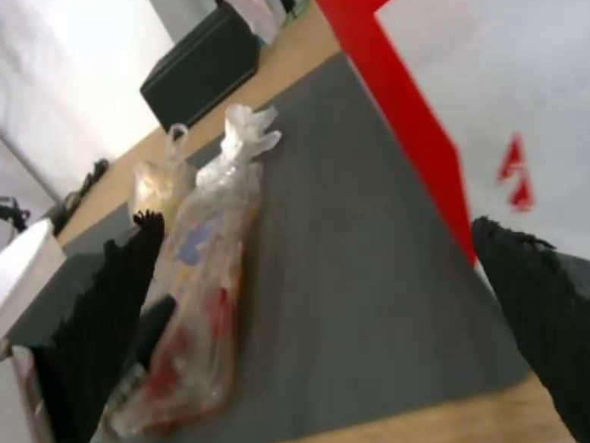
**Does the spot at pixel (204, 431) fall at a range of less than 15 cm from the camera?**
no

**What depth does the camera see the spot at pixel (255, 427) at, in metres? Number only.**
0.23

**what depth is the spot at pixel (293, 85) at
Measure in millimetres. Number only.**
521

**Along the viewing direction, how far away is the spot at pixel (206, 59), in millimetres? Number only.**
645

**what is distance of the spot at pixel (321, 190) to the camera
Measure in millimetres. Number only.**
335

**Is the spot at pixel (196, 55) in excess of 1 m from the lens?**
no

